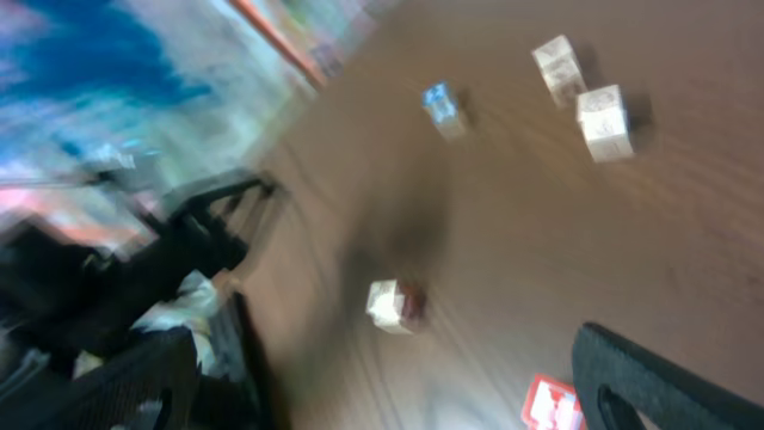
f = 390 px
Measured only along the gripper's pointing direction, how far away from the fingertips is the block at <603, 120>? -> 23.5 centimeters or so.
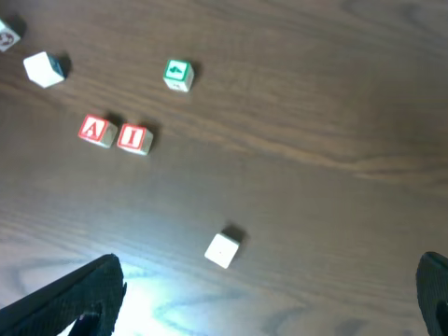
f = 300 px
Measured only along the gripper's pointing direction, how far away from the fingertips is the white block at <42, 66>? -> 33.9 centimeters or so.
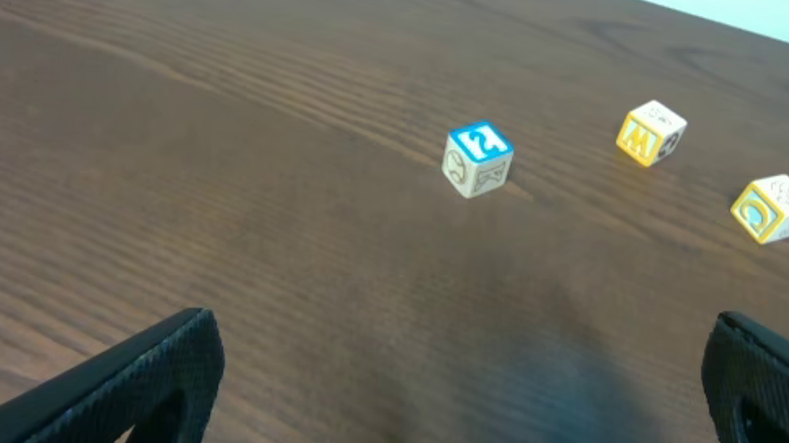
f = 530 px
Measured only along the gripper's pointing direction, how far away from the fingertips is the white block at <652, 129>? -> 25.2 centimeters or so.
